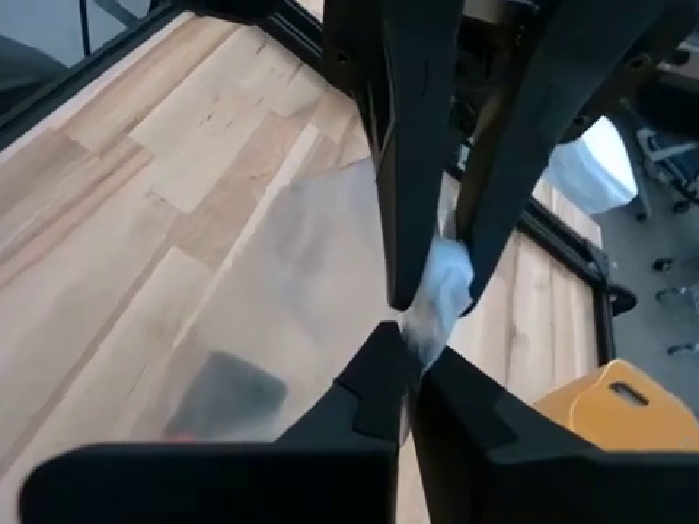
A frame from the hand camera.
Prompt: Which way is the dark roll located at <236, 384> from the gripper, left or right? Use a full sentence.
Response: From the hand's current position, the dark roll located at <236, 384> is to the left.

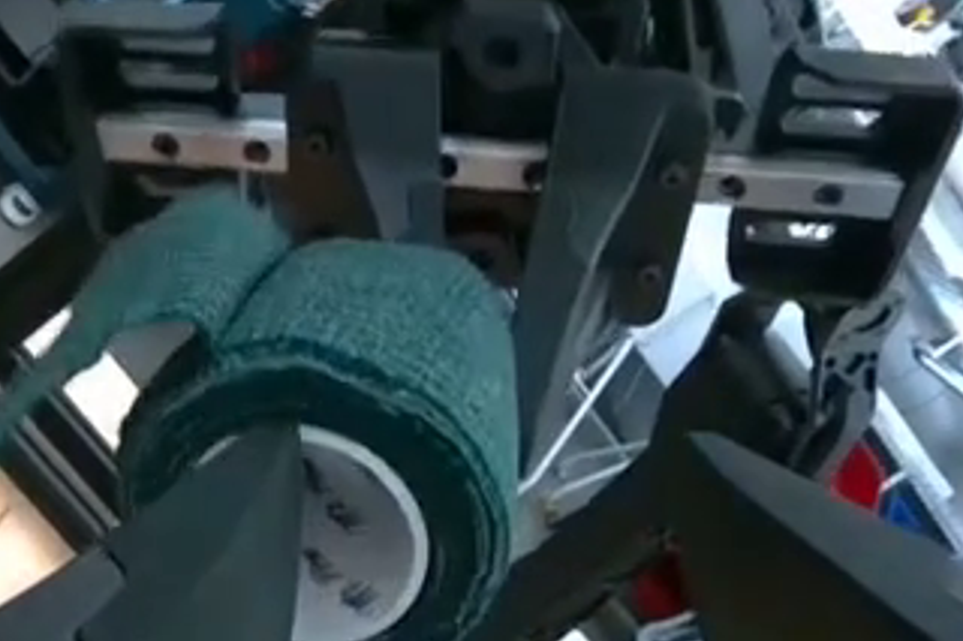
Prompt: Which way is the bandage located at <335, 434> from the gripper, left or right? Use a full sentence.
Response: From the hand's current position, the bandage located at <335, 434> is to the left.

